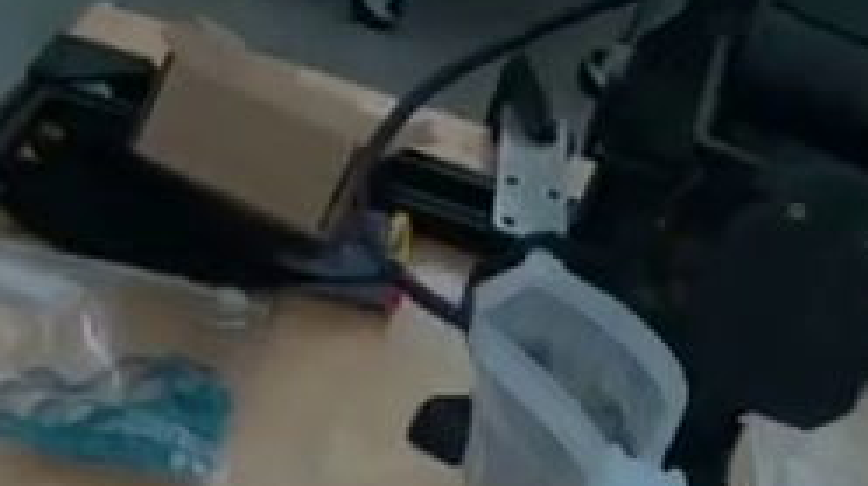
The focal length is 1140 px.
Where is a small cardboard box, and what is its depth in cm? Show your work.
Position in the image: (250, 127)
Edge pixels: (162, 82), (341, 172)
Apparent size = sqrt((341 - 162)^2 + (172 - 82)^2) = 200 px
True size: about 9.6 cm
Distance = focal length * true size / apparent size = 1140 * 9.6 / 200 = 54.7 cm
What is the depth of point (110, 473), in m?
0.501
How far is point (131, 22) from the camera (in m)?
0.831
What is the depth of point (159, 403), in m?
0.529
